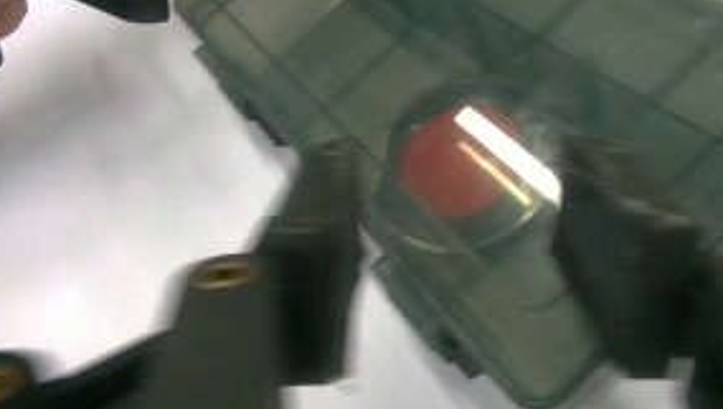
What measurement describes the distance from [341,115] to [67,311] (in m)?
0.138

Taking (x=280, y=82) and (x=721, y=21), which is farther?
(x=280, y=82)

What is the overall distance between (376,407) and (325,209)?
91 mm

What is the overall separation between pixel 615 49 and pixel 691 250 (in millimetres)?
121

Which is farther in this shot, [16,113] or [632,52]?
[16,113]

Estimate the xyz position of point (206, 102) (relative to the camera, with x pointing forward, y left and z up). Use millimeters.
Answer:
(260, 70, 47)

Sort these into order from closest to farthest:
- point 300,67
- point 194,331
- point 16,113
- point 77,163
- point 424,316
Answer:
1. point 194,331
2. point 424,316
3. point 300,67
4. point 77,163
5. point 16,113

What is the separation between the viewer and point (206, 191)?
0.232 m

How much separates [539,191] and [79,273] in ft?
0.637

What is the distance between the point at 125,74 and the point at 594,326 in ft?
0.941

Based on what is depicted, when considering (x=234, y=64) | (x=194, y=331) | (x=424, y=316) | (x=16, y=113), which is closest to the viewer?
(x=194, y=331)

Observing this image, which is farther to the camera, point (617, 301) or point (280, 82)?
point (280, 82)

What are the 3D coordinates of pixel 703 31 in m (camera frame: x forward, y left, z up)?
(0.159, -0.106, 0.054)

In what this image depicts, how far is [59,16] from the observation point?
1.253 feet

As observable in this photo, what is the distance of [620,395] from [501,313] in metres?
0.036

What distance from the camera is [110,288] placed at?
0.232 meters

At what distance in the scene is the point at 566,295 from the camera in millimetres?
143

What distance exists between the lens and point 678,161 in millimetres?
145

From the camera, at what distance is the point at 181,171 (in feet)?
0.806

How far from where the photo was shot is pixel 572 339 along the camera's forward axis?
13.7cm

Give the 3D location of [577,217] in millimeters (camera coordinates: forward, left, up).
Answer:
(90, -37, -2)

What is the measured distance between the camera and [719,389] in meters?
0.065

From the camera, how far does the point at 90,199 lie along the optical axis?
267 mm
